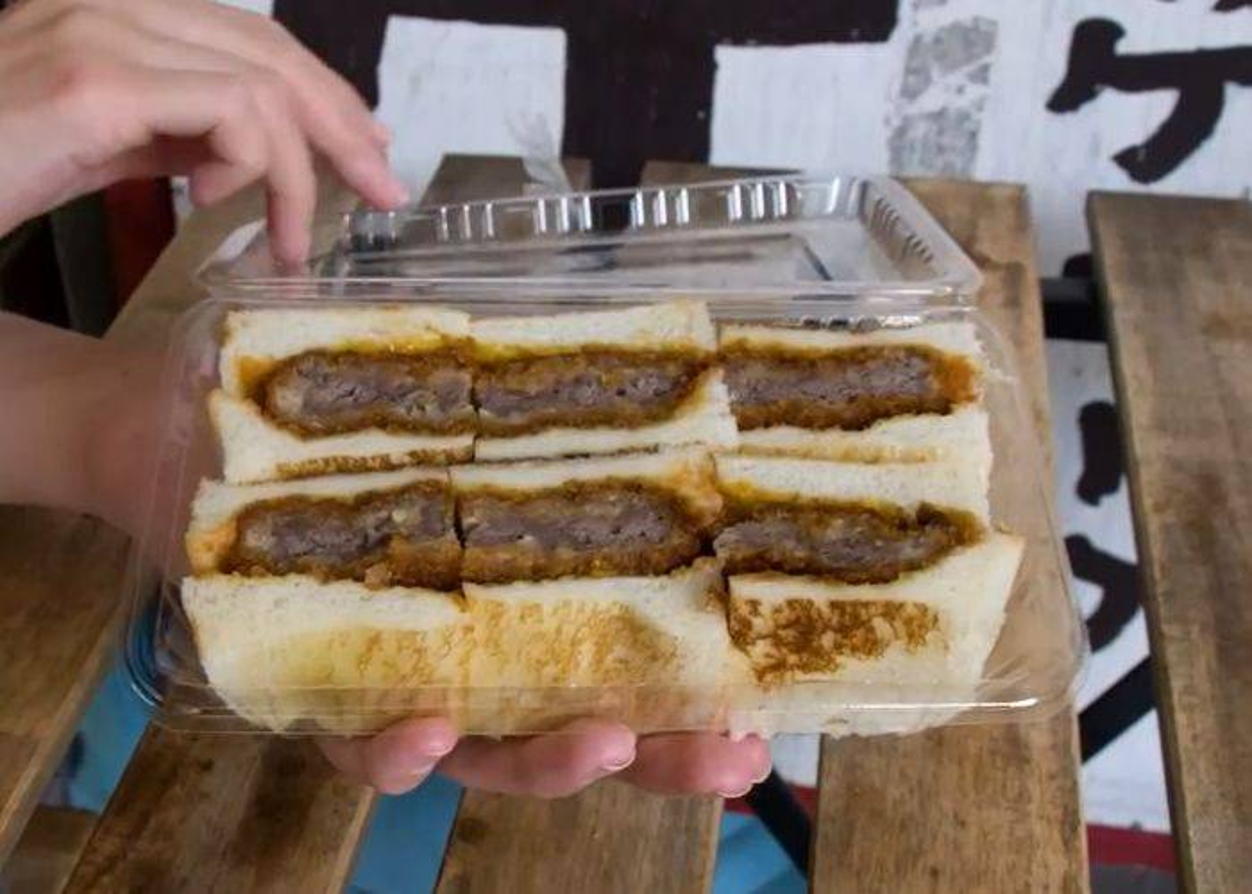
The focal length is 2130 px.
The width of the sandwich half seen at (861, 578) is 5.2 centimeters.
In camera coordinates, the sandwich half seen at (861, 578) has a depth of 37.6 centimeters.
